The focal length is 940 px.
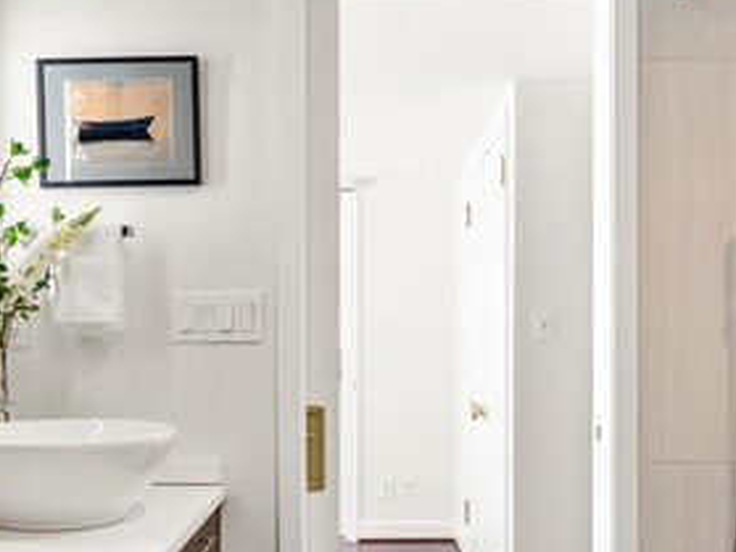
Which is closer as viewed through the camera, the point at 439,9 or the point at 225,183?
the point at 225,183

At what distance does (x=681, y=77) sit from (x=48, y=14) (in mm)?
1502

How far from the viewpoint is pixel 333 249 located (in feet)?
7.49

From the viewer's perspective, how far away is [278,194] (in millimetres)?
2232

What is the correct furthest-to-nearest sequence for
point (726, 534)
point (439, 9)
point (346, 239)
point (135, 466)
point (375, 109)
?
point (346, 239) → point (375, 109) → point (439, 9) → point (726, 534) → point (135, 466)

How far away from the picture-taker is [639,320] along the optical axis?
7.29ft

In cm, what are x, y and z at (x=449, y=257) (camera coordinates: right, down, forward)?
(50, -10, 575)

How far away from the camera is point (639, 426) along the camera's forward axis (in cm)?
220

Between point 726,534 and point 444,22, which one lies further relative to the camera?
point 444,22

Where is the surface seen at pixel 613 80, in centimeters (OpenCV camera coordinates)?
(57, -45, 226)

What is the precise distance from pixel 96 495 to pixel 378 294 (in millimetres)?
4168

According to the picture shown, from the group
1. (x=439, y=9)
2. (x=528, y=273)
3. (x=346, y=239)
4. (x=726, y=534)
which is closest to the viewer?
(x=726, y=534)

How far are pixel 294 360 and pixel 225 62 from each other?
721 mm

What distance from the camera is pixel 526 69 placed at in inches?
142

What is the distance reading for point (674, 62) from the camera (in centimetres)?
228

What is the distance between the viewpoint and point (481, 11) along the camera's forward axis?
3.08 meters

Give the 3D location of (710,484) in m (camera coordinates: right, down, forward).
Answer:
(0.81, 0.50, 2.19)

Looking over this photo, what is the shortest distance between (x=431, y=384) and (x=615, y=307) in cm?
353

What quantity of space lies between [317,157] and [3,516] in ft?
3.60

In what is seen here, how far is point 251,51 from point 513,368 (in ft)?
5.90

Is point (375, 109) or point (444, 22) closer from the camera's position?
point (444, 22)

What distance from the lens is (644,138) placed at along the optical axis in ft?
7.41

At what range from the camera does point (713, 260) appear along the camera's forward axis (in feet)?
7.35
